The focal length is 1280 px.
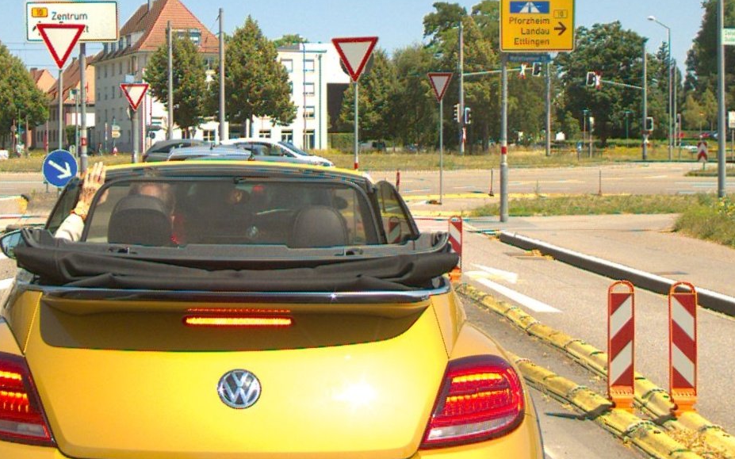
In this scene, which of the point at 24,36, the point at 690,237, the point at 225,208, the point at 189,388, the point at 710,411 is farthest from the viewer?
the point at 24,36

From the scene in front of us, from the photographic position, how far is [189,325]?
11.2ft

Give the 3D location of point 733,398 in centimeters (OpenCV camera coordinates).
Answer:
(221, 97, 817)

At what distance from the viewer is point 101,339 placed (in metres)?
3.38

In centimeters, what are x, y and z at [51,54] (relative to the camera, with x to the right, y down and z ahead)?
(-511, -270, 2031)

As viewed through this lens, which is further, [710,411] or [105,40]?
[105,40]

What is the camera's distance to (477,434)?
11.7ft

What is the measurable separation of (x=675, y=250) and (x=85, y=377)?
15300 millimetres

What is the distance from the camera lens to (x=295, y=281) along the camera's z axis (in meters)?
3.62

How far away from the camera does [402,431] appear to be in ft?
10.9

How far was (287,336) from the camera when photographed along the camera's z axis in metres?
3.42

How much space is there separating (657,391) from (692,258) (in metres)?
8.89

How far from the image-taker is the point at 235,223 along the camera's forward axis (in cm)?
460

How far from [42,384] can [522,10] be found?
2346 cm

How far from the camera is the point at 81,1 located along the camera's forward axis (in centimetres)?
2474

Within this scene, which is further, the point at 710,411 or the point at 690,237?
the point at 690,237

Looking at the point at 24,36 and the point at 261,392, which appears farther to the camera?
the point at 24,36

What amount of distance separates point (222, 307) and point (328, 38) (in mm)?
18364

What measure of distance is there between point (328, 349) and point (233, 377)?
0.27m

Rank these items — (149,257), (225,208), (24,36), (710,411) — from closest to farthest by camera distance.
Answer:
(149,257) → (225,208) → (710,411) → (24,36)

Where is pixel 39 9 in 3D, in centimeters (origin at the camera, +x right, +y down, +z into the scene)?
(-645, -411, 2455)

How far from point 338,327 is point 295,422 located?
0.34 metres

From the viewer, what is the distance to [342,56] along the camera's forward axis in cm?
2154
